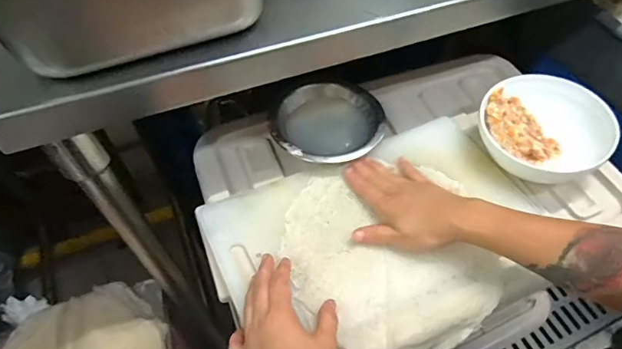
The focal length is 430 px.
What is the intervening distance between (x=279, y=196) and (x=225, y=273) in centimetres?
11.2

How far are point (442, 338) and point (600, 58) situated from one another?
55.5 centimetres

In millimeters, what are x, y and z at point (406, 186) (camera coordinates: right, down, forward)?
(115, 14, 508)

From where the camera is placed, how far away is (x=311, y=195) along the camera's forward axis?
0.54 meters

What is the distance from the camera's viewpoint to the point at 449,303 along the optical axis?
17.55 inches

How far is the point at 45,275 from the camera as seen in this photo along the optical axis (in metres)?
1.19

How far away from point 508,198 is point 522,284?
0.389ft

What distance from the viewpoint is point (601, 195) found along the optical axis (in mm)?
534

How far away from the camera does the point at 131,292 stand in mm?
778

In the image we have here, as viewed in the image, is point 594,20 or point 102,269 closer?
point 594,20

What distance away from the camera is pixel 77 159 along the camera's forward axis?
46.1 centimetres

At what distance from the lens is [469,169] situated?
0.56 m

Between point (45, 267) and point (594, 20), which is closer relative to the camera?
point (594, 20)

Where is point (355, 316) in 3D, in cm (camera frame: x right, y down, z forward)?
(4.6, 14.5, 43.6)

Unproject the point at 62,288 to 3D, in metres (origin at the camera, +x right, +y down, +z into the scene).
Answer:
(-0.653, 0.303, 1.216)

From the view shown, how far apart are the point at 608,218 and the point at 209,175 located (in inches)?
20.21

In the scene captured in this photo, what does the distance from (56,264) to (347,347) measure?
106.7 cm

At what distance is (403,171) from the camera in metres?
0.55

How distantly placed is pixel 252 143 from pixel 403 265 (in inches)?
10.73

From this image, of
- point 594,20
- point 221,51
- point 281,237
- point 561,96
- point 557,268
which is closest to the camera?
point 557,268

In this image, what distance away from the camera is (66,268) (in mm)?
1235

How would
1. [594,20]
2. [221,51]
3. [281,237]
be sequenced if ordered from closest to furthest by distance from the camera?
[221,51]
[281,237]
[594,20]

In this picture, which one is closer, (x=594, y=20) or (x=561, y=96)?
(x=561, y=96)
